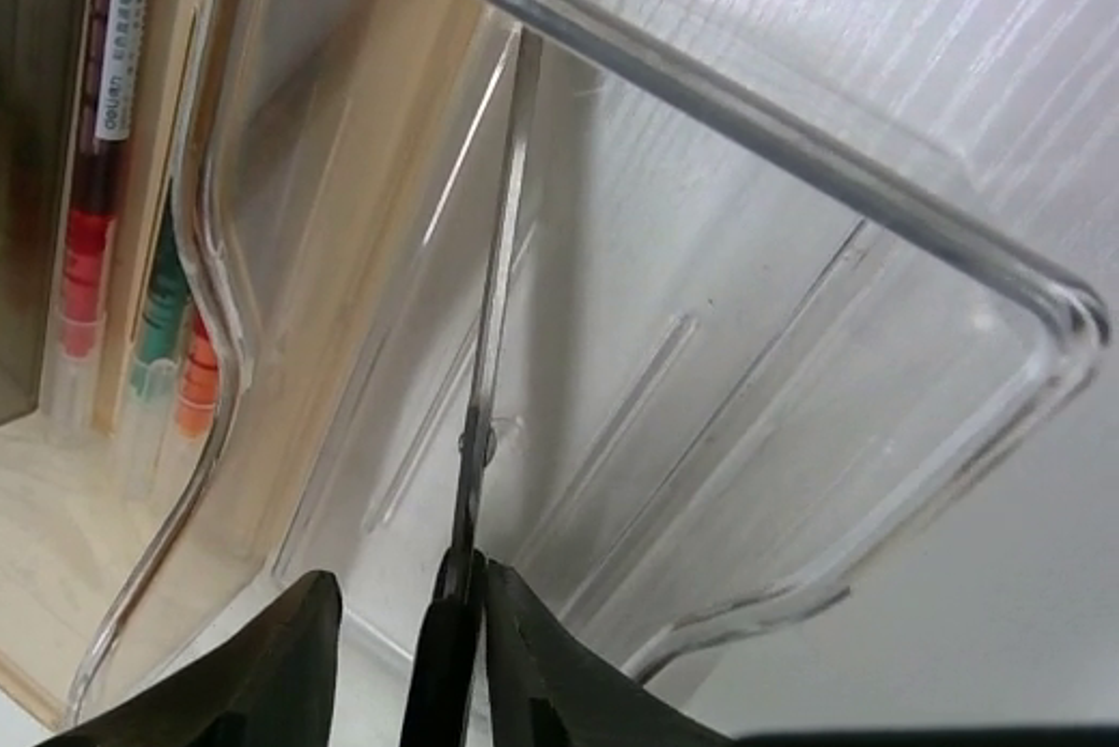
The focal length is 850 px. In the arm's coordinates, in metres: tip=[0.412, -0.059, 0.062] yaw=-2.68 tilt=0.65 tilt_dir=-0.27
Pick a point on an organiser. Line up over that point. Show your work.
Organiser: at (777, 341)
Going straight down, the gripper lands at: (491, 509)
Offset right in the image ≈ 0.049 m
Offset up in the image ≈ 0.043 m
Image right, in the arm's axes = (cos(yaw), sin(yaw)) = (cos(-2.68), sin(-2.68)) = (-0.895, -0.445)
Image up, in the arm's axes = (-sin(yaw), cos(yaw)) = (0.445, -0.895)
Move = offset right × image right + offset up × image up = 0.049 × (-0.895, -0.445) + 0.043 × (0.445, -0.895) = (-0.025, -0.060) m
Target = tip + move = (0.412, -0.059) + (-0.025, -0.060) = (0.387, -0.119) m
Length of the move = √((-0.025)² + (-0.060)²) = 0.065 m
Lined up to begin with (within 0.02 m)? 0.065 ≥ 0.02, so no
